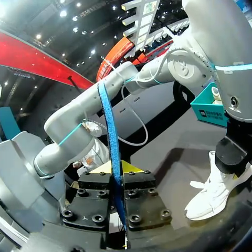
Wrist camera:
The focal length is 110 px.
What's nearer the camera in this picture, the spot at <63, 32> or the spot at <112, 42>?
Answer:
The spot at <63, 32>
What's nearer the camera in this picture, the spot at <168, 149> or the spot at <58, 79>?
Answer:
The spot at <168, 149>
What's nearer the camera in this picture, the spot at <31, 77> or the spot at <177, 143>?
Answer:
The spot at <177, 143>
